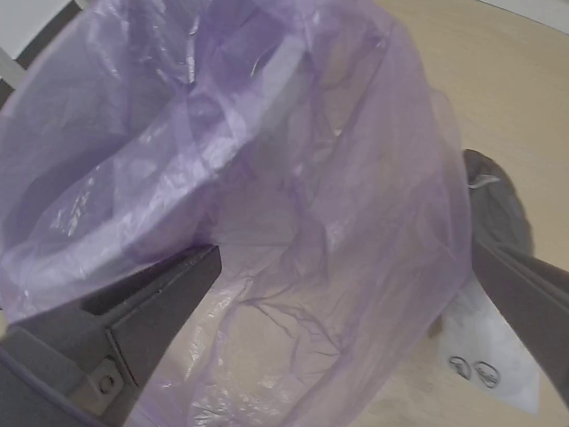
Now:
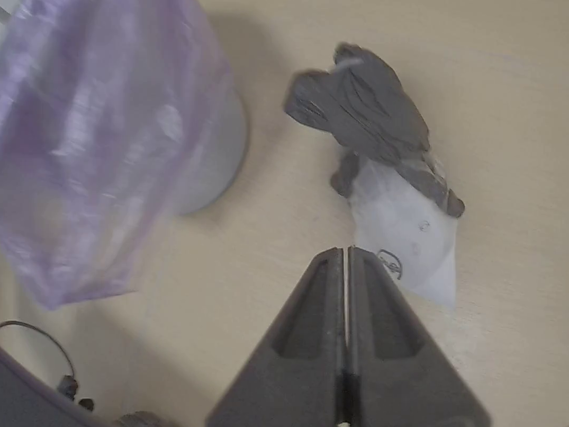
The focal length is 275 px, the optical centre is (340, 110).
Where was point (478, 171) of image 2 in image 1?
hidden
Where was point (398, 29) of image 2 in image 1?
[497, 128]
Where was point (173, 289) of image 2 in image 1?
[206, 342]
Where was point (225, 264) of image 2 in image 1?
[278, 333]
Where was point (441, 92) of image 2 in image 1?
[530, 205]
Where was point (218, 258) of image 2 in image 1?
[270, 325]
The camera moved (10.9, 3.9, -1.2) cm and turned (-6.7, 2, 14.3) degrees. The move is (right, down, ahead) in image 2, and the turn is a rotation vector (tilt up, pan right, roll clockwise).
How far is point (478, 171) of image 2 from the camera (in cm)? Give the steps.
In image 1: hidden, so can't triangulate
Depth by eye ≈ 24.6 cm
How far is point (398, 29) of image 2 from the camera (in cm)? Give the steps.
In image 1: (497, 128)
Lens distortion: too large to triangulate
Depth by eye ≈ 33.4 cm
